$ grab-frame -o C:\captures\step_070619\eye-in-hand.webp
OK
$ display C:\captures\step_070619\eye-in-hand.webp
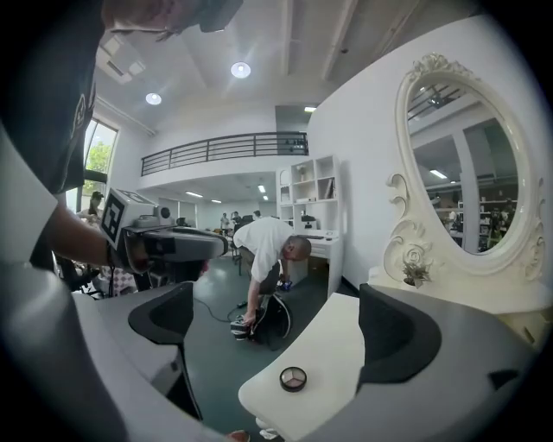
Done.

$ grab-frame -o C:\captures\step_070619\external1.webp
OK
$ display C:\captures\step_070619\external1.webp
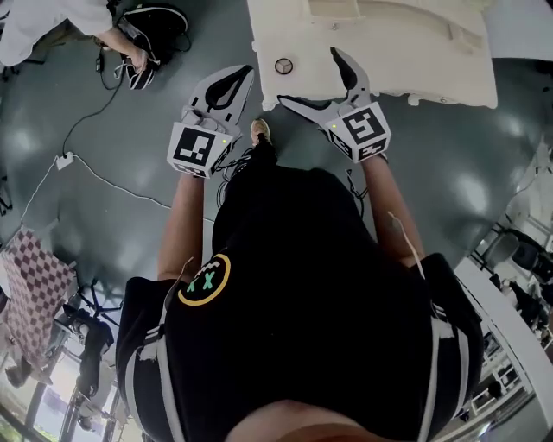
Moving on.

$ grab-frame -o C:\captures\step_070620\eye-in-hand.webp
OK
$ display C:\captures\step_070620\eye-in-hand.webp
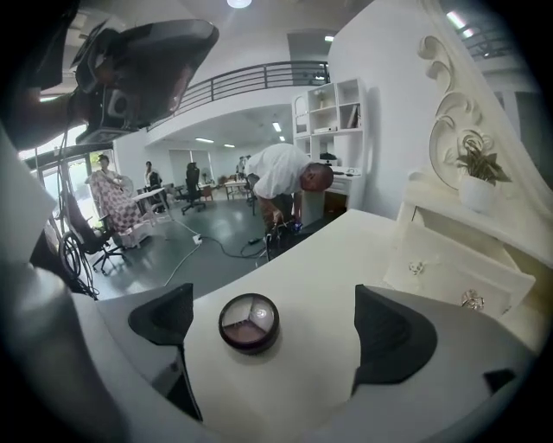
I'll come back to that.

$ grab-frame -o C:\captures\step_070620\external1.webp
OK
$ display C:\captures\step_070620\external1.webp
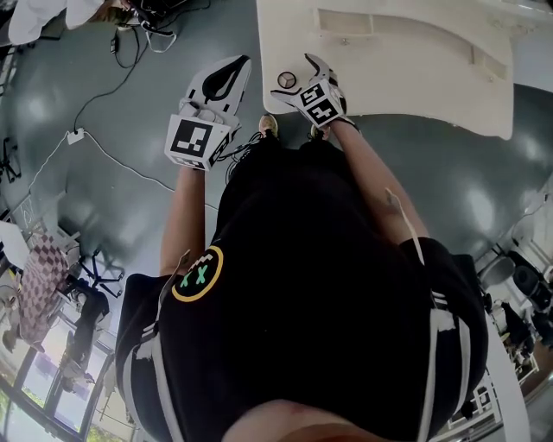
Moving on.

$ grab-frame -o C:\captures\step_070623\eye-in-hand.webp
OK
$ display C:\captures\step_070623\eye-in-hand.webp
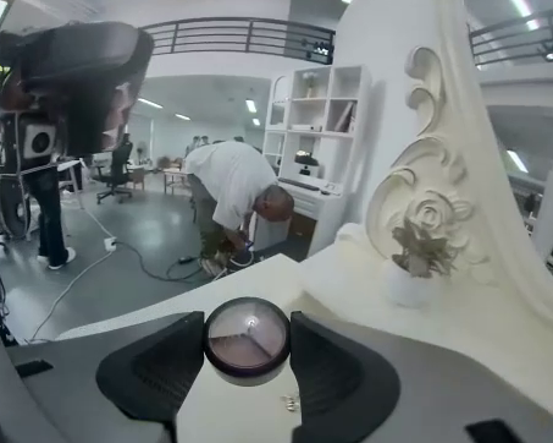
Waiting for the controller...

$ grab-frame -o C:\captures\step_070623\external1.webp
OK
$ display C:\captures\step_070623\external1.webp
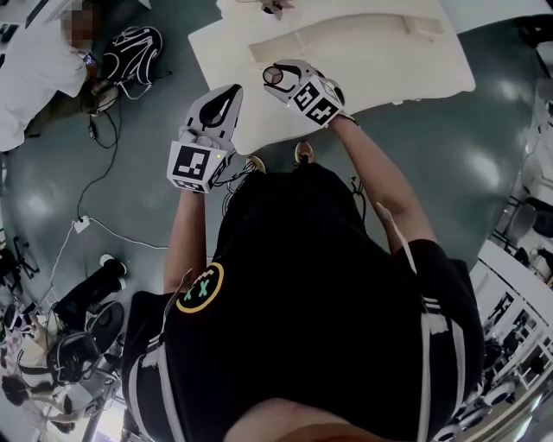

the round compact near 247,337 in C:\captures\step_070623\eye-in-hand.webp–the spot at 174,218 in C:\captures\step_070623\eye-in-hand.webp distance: 8.6 ft.
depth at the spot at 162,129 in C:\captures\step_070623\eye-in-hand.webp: 13.3 ft.
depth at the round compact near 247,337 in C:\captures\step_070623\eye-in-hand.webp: 0.3 ft.
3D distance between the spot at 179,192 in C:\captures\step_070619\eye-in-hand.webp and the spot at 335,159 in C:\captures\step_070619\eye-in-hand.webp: 17.2 ft.
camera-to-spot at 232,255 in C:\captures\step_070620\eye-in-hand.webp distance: 4.6 ft.
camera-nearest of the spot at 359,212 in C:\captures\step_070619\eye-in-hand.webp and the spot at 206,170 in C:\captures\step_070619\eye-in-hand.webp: The spot at 359,212 in C:\captures\step_070619\eye-in-hand.webp.
